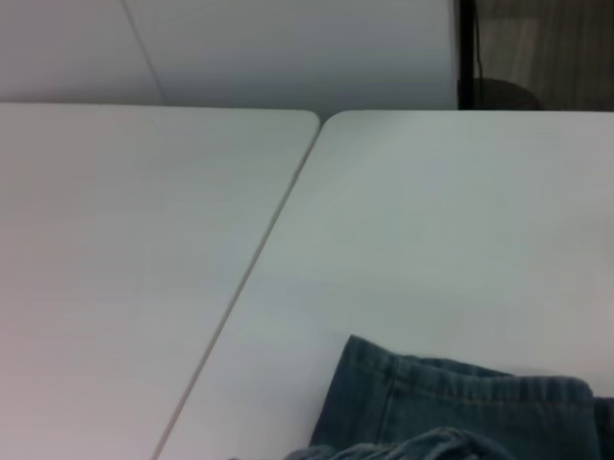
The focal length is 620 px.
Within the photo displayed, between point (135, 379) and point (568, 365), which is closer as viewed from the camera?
point (568, 365)

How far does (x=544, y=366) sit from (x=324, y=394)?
158 mm

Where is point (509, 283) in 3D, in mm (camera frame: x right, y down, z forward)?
(160, 43, 503)

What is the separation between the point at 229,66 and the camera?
75.9 cm

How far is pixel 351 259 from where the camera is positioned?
1.833 ft

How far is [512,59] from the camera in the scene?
1.703 meters

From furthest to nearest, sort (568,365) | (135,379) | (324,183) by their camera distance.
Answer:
(324,183), (135,379), (568,365)

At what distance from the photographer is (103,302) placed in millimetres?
591

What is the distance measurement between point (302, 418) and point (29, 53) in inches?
25.27

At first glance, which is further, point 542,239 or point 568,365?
point 542,239

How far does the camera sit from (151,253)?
0.624 m

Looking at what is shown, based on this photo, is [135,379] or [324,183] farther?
[324,183]

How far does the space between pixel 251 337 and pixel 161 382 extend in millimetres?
82

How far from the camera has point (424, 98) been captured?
720mm

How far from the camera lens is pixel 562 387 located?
419mm

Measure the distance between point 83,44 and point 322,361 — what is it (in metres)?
0.545

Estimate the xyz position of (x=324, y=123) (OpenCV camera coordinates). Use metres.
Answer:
(0.020, -0.121, 0.705)

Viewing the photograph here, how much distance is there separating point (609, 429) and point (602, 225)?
7.36 inches

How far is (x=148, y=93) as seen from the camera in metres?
0.831

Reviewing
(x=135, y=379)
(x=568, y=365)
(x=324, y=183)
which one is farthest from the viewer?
(x=324, y=183)

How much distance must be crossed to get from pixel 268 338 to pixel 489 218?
0.722 ft

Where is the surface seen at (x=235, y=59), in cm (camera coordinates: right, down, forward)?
(-8.5, -20.5, 74.9)

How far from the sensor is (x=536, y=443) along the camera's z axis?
40.7 centimetres
